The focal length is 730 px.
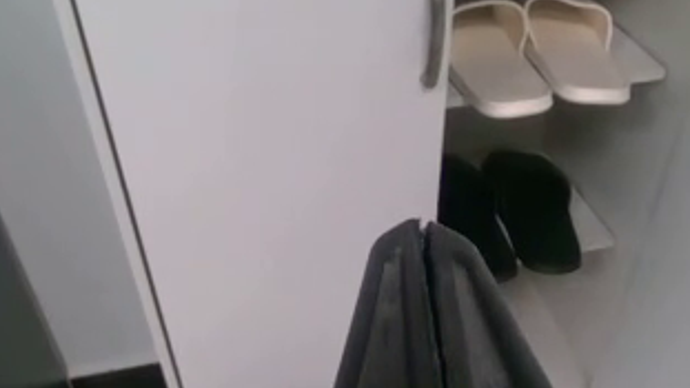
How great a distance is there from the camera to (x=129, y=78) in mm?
503

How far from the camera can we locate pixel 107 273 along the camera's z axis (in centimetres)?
94.5

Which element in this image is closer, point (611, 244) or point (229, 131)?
point (229, 131)

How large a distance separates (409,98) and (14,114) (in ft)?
1.53

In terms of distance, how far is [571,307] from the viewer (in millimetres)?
936

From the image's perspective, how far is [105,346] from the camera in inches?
40.06

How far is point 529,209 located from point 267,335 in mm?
340

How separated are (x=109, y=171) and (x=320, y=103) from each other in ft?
0.53

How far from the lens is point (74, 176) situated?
85.8cm

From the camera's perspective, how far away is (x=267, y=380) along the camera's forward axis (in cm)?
71.7

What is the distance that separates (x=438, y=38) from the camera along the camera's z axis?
20.83 inches

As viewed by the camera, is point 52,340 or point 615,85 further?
point 52,340

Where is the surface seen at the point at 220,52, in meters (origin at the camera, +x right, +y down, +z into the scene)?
(-0.083, -0.095, 0.509)

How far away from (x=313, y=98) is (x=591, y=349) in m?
0.55

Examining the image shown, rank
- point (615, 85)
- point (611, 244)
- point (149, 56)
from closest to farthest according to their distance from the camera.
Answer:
point (149, 56), point (615, 85), point (611, 244)

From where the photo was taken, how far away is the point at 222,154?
1.815ft

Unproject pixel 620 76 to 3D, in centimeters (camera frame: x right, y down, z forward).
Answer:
(23.9, -10.1, 63.8)

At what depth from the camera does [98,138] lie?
51.8 cm

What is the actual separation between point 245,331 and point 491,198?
0.34m

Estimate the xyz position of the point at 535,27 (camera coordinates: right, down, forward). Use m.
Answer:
(0.182, -0.156, 0.707)

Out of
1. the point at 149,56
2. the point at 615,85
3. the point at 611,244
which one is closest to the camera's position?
the point at 149,56

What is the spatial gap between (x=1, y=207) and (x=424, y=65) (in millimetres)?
563

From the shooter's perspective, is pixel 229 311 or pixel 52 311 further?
pixel 52 311
